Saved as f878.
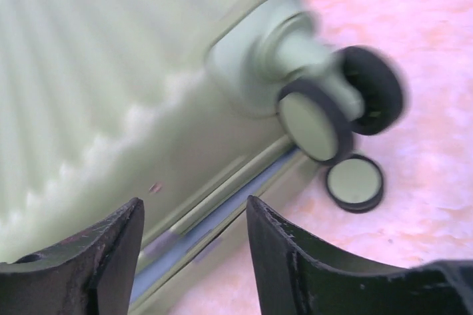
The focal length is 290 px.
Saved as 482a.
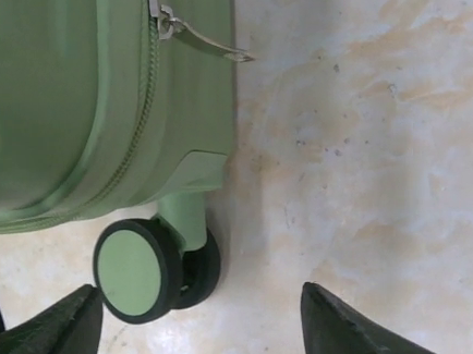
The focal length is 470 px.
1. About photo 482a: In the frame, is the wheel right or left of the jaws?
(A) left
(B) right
(A)
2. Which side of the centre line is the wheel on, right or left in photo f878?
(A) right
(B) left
(A)
